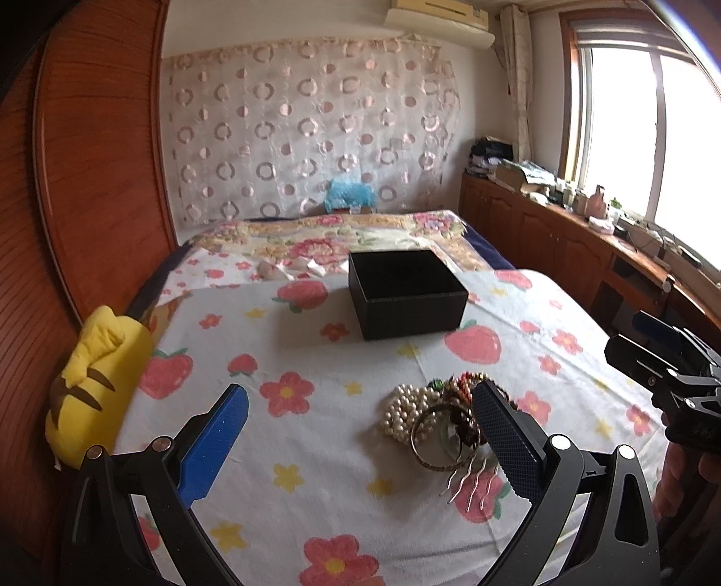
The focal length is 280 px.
Of the spot at pixel 511,445 and the spot at pixel 220,147, the camera is farther from the spot at pixel 220,147.
Looking through the camera, the spot at pixel 201,314 is about thirty-five centimetres away.
The spot at pixel 567,250 lies at roughly one hundred eighteen centimetres from the camera.
In this image, the depth of the spot at pixel 227,487 is roughly seventeen centimetres.
From where the picture was taken, the spot at pixel 516,180 is about one hundred forty-eight centimetres away.
Between the spot at pixel 511,445 and the spot at pixel 201,314, the distance is forty centimetres.
The range from the camera to the spot at pixel 261,368 is twenty-eight centimetres.
